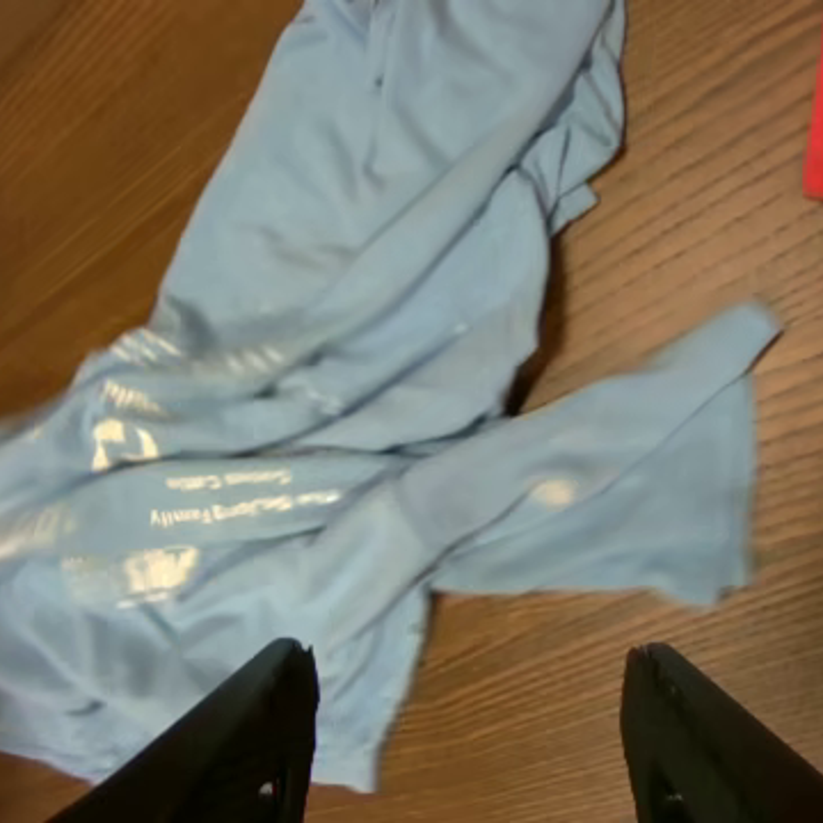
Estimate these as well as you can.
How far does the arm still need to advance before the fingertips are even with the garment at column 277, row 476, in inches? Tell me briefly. Looks like 9.7 inches.
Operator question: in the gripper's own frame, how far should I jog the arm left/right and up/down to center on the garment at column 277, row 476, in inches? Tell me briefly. Move 3.7 inches to the left and 4.4 inches down.
